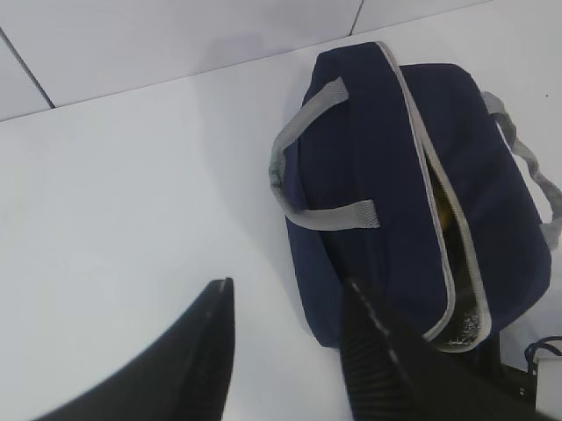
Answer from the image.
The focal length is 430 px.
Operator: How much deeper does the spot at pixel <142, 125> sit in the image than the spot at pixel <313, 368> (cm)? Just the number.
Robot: 7.5
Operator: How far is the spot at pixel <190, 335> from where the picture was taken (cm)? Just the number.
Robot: 8.6
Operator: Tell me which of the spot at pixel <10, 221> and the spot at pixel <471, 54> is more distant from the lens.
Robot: spot at pixel <471, 54>
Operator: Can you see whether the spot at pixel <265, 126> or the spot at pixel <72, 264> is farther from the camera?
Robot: spot at pixel <265, 126>
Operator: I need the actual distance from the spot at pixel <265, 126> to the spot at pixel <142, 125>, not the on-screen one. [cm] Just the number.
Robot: 14.9
